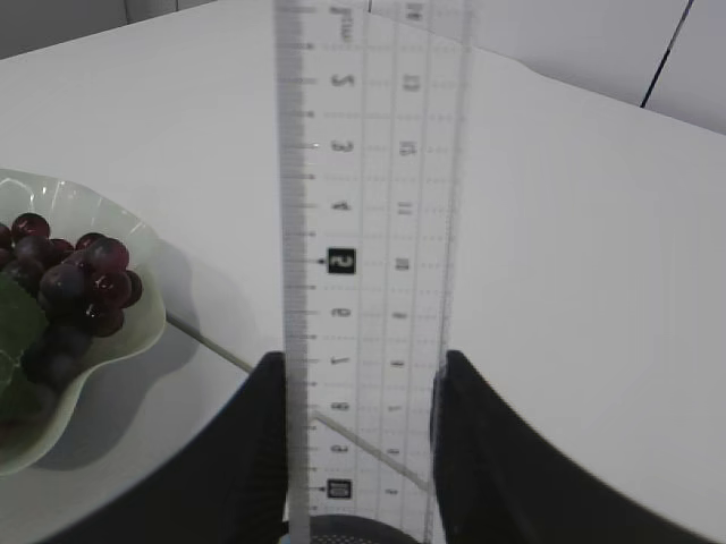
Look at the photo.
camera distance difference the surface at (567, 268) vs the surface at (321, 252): 32.5 centimetres.
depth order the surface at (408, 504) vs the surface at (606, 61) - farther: The surface at (606, 61).
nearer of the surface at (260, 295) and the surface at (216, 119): The surface at (260, 295).
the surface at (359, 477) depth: 11.4 centimetres.
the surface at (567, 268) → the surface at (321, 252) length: 36.2 centimetres.
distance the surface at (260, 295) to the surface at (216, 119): 24.8 centimetres.
